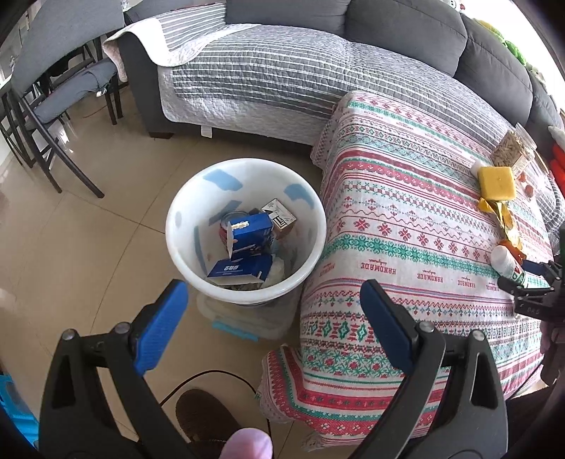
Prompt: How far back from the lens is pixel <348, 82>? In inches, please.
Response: about 16.2 in

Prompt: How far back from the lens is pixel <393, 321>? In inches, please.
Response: about 2.8 in

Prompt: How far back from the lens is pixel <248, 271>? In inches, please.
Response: about 12.8 in

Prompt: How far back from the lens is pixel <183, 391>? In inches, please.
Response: about 14.2 in

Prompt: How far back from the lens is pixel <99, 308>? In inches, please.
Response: about 17.1 in

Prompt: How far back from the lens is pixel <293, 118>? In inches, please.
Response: about 21.4 in

